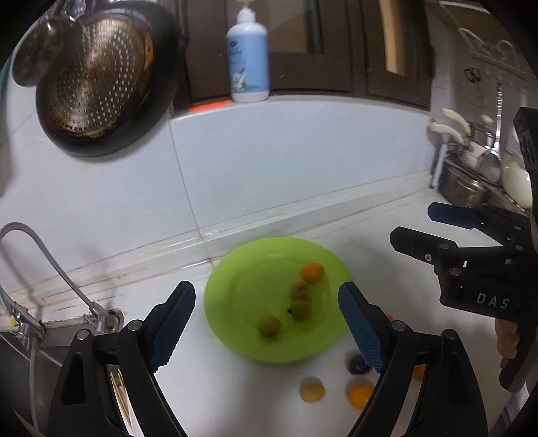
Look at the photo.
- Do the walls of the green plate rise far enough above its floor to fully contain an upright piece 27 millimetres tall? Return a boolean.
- False
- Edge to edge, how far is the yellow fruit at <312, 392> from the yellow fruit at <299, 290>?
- 118 millimetres
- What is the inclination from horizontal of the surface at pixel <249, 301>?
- 3 deg
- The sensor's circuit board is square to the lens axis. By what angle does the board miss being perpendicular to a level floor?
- 36 deg
